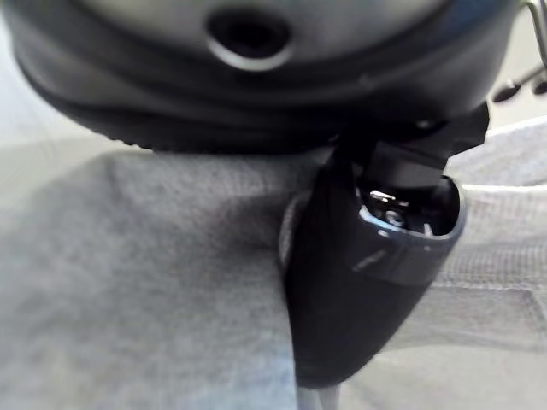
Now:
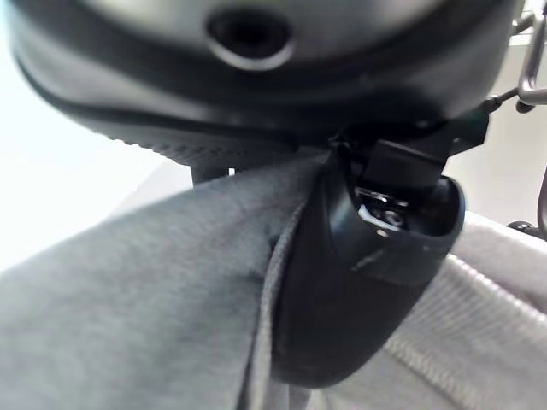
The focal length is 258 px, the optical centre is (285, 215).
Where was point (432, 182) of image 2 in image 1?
on the gripper
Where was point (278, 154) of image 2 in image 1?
moved
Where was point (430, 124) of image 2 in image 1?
on the gripper
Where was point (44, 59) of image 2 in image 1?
on the gripper
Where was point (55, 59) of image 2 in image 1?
on the gripper
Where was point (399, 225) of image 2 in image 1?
on the gripper
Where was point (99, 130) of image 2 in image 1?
on the gripper
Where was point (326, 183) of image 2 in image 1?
on the gripper
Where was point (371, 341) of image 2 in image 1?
on the gripper
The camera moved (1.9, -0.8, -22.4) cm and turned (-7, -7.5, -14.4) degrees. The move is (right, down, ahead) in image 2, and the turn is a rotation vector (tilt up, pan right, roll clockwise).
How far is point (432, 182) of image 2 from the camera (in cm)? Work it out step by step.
Same point in image 1: it moves with the camera, so can't triangulate
Depth by eye ≈ 6.7 cm
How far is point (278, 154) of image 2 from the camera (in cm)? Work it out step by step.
Same point in image 1: it moved, so can't triangulate
Depth by eye ≈ 7.3 cm
